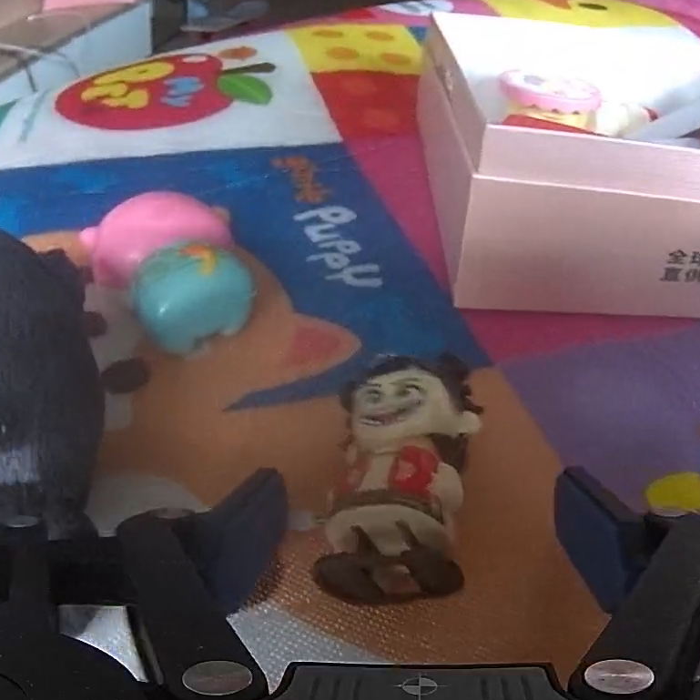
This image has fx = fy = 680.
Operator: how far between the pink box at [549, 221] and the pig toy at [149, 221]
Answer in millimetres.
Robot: That's roughly 132 mm.
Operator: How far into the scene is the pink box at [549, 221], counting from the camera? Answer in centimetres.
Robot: The depth is 22.0 cm.
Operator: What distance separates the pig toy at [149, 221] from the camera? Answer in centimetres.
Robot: It's 21.1 cm away.
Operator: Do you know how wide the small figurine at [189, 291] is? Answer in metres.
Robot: Roughly 0.038 m.
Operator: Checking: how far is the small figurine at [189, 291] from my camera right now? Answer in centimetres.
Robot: Close to 19.8 cm.
